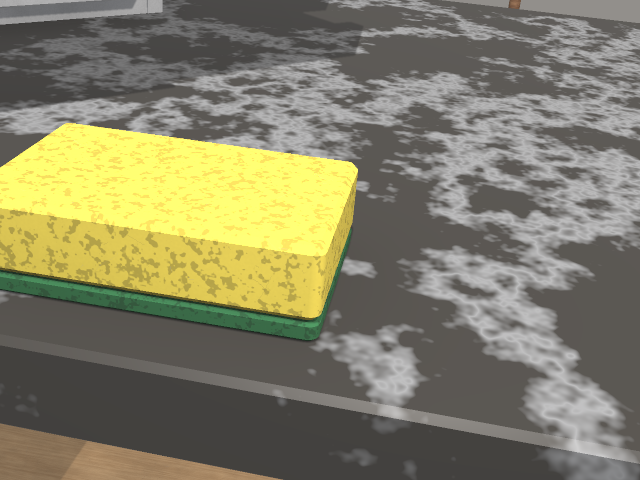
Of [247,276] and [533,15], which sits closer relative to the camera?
[247,276]

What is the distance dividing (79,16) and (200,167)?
13.07 inches

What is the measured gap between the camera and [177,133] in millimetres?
359

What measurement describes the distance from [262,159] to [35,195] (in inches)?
2.80

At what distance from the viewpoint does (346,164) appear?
10.40 inches

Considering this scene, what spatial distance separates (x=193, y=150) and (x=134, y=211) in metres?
0.049

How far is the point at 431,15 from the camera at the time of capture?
640 millimetres

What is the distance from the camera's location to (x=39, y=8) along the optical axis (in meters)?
0.517

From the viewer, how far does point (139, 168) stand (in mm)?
248

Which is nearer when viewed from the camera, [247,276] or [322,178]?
[247,276]

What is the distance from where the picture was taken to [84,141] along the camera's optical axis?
26.4cm

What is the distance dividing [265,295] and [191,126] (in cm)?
17.0

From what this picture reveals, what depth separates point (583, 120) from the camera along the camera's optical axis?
42.5 cm

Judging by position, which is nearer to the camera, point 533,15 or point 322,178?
point 322,178

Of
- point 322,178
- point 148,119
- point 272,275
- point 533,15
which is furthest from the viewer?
point 533,15

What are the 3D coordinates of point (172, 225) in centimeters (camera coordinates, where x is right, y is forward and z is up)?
(-3.8, 21.6, 0.4)

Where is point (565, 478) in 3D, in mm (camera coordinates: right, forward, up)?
(59, 198, -57)

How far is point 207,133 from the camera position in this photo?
1.189 feet

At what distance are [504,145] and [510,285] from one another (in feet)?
0.443

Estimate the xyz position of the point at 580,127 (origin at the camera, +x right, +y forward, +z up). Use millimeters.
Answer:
(130, 414, 56)

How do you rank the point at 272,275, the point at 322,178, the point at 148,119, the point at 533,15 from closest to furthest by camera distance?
1. the point at 272,275
2. the point at 322,178
3. the point at 148,119
4. the point at 533,15

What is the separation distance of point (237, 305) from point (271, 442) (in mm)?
37

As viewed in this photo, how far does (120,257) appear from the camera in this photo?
8.70 inches
